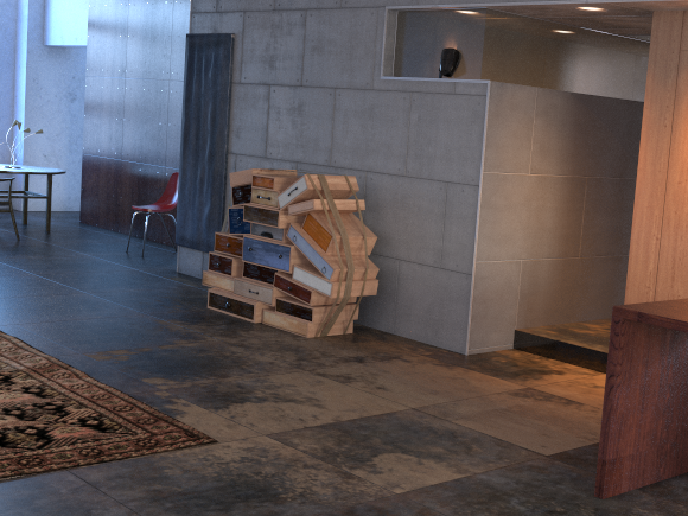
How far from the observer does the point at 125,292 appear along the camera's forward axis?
33.3ft

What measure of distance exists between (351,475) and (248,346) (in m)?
2.93

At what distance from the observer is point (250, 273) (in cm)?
926

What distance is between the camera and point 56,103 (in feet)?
54.9

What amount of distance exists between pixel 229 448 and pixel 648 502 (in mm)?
2171

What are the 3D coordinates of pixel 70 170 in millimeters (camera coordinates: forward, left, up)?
(17018, 4187, 1363)

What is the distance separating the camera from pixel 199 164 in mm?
11097

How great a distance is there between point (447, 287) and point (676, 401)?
3.17 m

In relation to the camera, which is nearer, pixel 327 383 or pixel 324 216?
pixel 327 383

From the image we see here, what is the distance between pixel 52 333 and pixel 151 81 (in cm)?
645

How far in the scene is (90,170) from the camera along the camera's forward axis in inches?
603

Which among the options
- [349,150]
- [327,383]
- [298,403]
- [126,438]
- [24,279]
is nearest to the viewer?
[126,438]

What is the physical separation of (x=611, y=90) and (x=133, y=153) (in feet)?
23.9

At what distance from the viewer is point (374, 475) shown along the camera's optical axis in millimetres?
5301

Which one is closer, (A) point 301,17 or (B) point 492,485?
(B) point 492,485

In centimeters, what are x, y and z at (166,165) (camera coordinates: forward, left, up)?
(1372, 221, 117)

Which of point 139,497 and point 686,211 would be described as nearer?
point 139,497

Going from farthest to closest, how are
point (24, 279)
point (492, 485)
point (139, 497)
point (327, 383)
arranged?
point (24, 279) > point (327, 383) > point (492, 485) > point (139, 497)

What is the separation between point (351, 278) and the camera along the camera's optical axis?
8.41 metres

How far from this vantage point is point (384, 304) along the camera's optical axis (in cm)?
896

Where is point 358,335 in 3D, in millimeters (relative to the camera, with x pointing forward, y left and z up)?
(8765, -129, -638)

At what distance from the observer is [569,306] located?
895cm

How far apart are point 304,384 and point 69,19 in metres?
10.4
